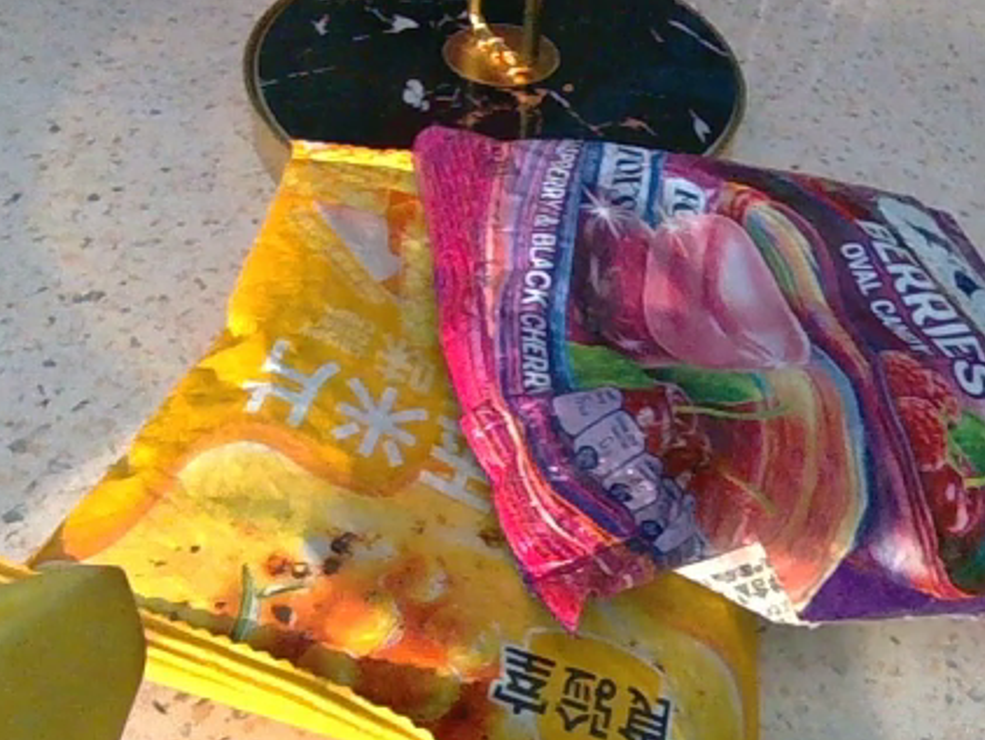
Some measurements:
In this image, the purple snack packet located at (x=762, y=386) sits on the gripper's right.
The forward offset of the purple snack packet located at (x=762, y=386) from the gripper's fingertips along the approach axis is 7 cm.
